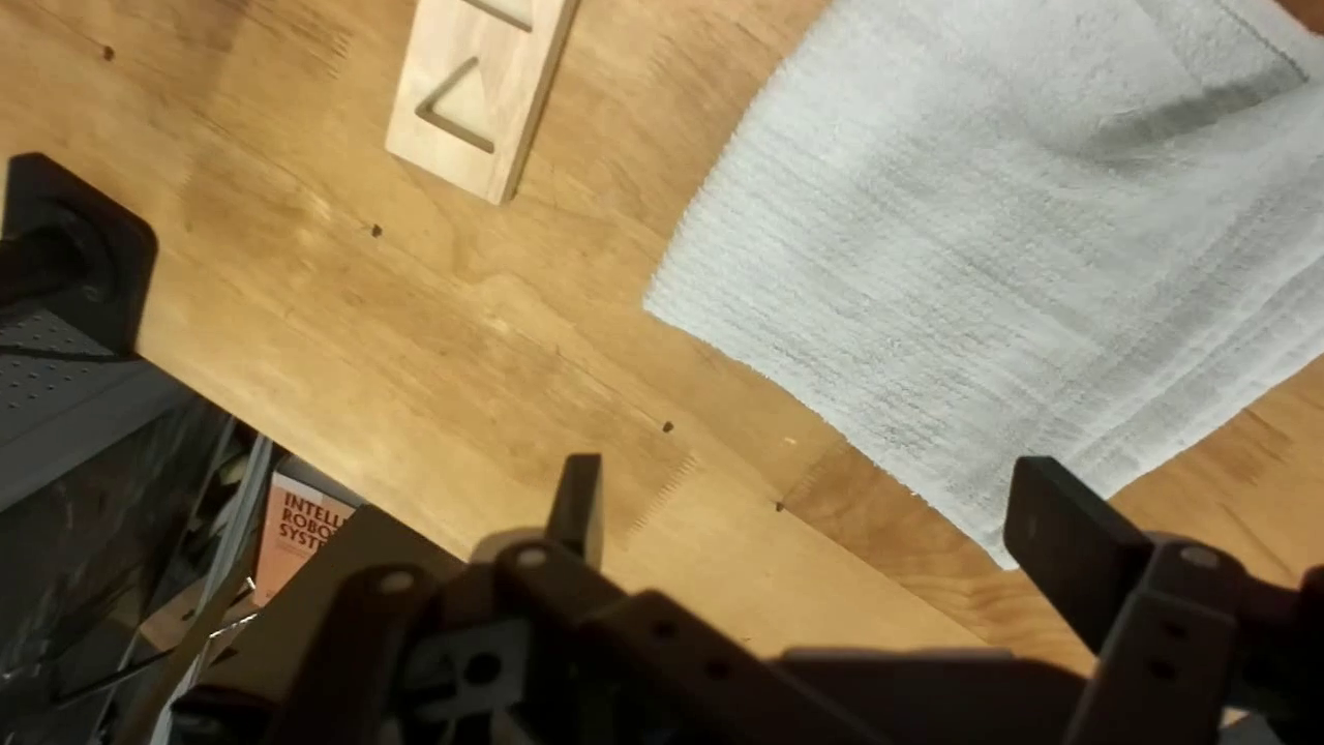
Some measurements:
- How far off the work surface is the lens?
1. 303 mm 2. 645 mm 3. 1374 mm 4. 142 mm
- 1.
